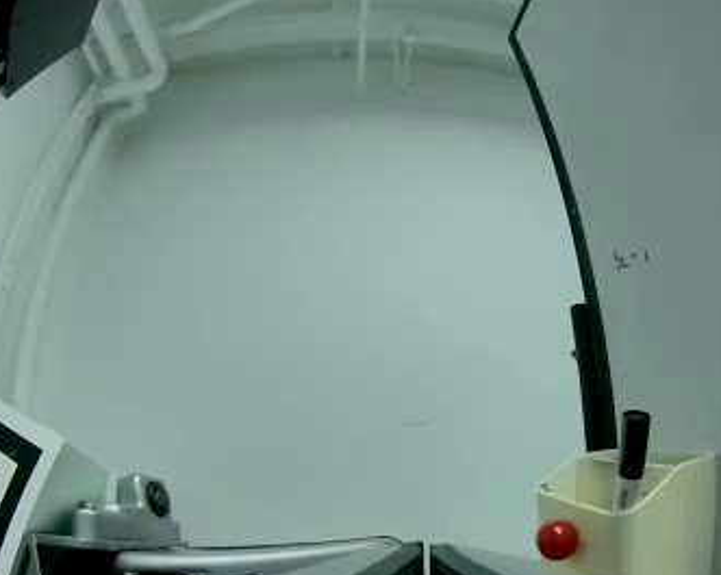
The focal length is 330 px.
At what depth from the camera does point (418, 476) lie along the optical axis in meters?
1.168

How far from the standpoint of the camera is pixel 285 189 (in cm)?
172.4

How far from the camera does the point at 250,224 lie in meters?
1.645

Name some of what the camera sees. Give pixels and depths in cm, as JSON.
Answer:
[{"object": "black whiteboard marker", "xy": [633, 452], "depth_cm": 13.9}, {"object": "cream holder box", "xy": [646, 526], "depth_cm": 12.2}]

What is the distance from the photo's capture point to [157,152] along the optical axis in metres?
1.888

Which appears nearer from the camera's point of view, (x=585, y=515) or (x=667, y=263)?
(x=585, y=515)

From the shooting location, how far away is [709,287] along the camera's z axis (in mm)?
182

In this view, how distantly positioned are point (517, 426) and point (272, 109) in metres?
2.208

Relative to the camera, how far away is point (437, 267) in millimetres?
1540

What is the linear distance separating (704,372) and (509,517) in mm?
1339

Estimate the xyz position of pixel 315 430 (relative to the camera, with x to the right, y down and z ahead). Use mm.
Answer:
(-195, 569, 1254)

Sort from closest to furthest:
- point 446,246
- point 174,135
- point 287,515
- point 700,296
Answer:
point 700,296 < point 287,515 < point 446,246 < point 174,135

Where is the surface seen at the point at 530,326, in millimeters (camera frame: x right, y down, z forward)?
(805, 159, 1429)

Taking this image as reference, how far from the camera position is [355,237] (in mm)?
1602

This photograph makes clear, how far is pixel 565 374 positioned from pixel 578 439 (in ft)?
1.064

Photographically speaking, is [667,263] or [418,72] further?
[418,72]

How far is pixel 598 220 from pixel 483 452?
3.902 ft

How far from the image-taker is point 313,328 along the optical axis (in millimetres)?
1426
